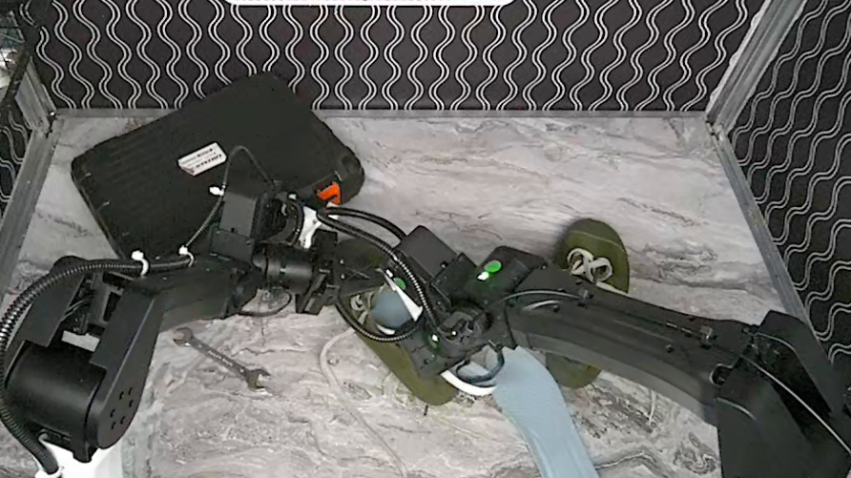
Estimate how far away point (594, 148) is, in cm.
118.8
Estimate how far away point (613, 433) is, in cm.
88.9
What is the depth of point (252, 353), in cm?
95.5
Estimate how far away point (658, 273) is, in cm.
103.3
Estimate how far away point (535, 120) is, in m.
1.232
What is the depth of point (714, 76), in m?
1.207
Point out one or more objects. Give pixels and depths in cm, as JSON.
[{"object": "silver combination wrench", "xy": [253, 374], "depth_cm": 92.7}]
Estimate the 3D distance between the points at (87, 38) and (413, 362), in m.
0.758
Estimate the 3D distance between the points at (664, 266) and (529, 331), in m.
0.554
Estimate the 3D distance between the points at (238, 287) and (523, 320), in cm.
30.1
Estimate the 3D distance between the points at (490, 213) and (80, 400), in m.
0.737
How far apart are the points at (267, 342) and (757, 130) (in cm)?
86.4
